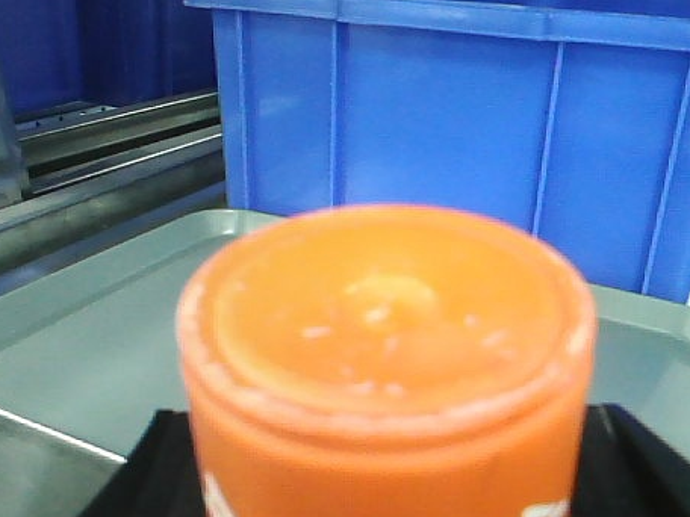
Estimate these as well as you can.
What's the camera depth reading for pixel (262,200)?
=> 536 millimeters
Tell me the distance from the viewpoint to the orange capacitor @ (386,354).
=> 77 millimeters
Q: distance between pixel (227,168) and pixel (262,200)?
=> 34 millimeters
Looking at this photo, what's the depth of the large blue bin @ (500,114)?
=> 433 millimeters
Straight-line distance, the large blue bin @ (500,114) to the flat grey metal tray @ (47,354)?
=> 277 millimeters
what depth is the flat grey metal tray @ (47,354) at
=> 382 millimeters
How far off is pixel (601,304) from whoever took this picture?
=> 429 millimeters
